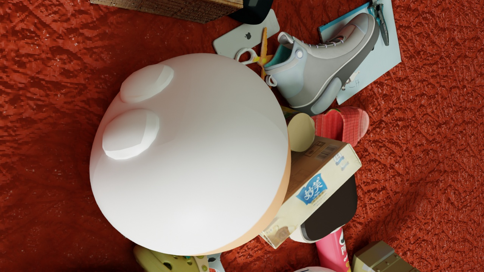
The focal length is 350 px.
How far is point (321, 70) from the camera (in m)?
0.622
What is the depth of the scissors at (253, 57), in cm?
64.7
